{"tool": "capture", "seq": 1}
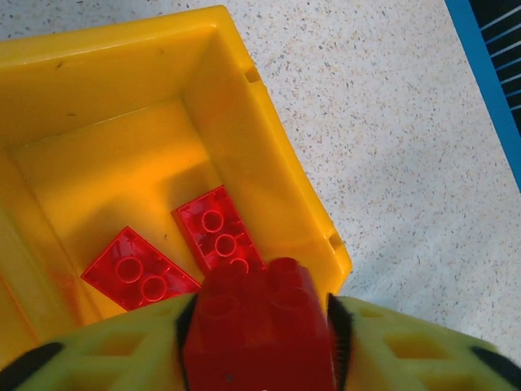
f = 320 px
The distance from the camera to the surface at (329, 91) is 26.9 centimeters.
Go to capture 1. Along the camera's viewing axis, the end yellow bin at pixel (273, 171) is 16.2 centimeters out.
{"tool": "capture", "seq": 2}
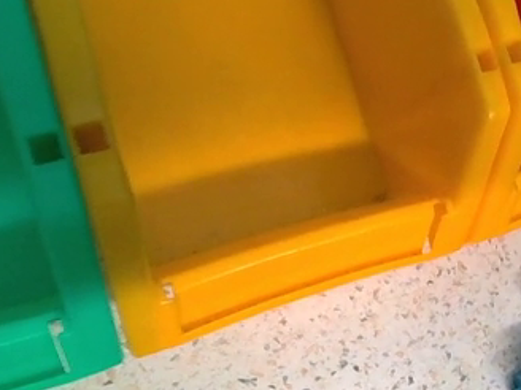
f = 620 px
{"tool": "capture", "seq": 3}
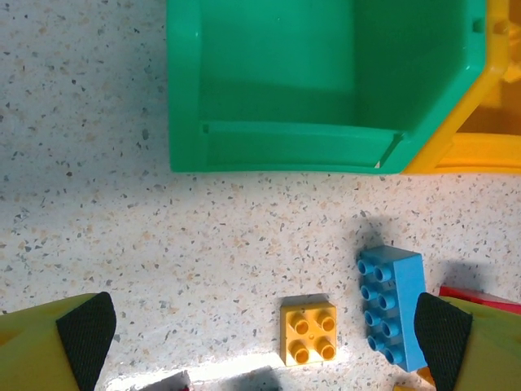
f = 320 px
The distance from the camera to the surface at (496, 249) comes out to 23.0 centimeters.
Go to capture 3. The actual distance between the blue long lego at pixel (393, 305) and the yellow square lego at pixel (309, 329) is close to 4.8 centimeters.
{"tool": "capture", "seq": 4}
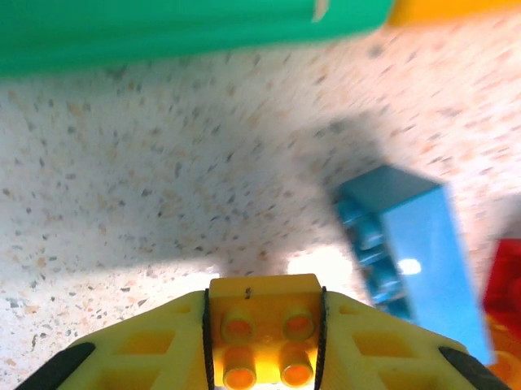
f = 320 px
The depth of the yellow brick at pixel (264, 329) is 8.3 centimeters.
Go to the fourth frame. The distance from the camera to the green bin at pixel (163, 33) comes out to 6.4 centimeters.
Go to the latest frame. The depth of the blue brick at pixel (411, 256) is 8.5 centimeters.
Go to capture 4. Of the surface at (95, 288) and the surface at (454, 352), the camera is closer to the surface at (454, 352).
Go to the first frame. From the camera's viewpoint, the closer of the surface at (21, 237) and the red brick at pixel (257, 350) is the red brick at pixel (257, 350).
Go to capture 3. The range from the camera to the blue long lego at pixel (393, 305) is 17.3 centimeters.
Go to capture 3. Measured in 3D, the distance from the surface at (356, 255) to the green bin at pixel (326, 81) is 10.8 centimeters.
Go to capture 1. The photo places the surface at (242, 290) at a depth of 8.5 centimeters.
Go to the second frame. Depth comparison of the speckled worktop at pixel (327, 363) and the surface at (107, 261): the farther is the speckled worktop at pixel (327, 363).
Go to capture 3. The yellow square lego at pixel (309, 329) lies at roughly 17.9 centimeters from the camera.
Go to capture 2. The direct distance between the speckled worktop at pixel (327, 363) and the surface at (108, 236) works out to 11.5 centimeters.
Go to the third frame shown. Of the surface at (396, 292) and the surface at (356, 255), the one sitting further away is the surface at (356, 255).
